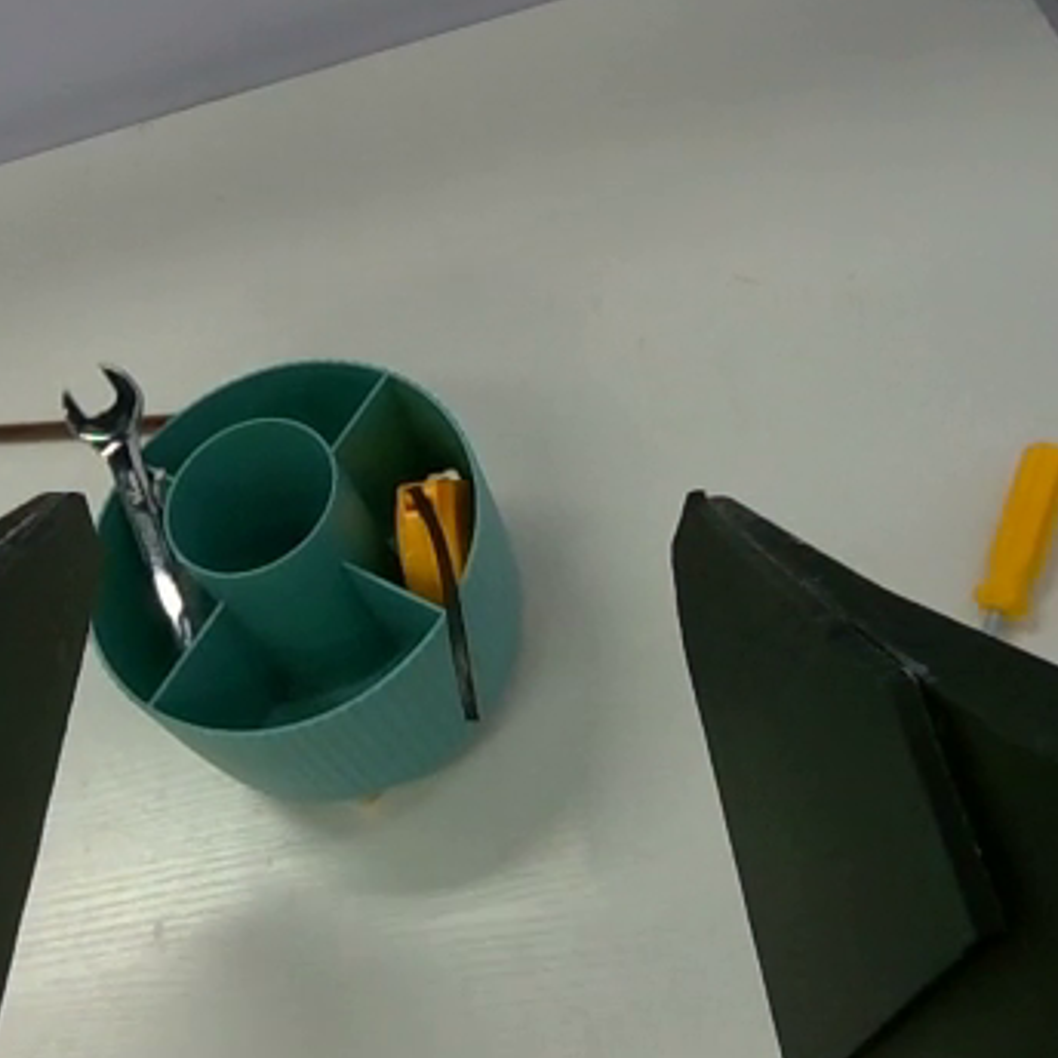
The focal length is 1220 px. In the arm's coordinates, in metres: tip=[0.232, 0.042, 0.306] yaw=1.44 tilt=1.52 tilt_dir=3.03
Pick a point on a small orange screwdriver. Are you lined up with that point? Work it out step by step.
Small orange screwdriver: at (1041, 487)
Going straight down, the gripper lands at: (674, 996)
Error right in the image ≈ 0.151 m
Error up in the image ≈ 0.152 m
Image right, in the arm's axes = (cos(yaw), sin(yaw)) = (cos(1.44), sin(1.44)) = (0.130, 0.991)
Image up, in the arm's axes = (-sin(yaw), cos(yaw)) = (-0.991, 0.130)
Move = error right · image right + error up · image up = 0.151 · (0.130, 0.991) + 0.152 · (-0.991, 0.130) = (-0.131, 0.169) m
Goal = tip + move = (0.232, 0.042) + (-0.131, 0.169) = (0.101, 0.211) m
Distance to move = √((-0.131)² + 0.169²) = 0.214 m
Lined up (within 0.02 m)? 0.214 ≥ 0.02, so no
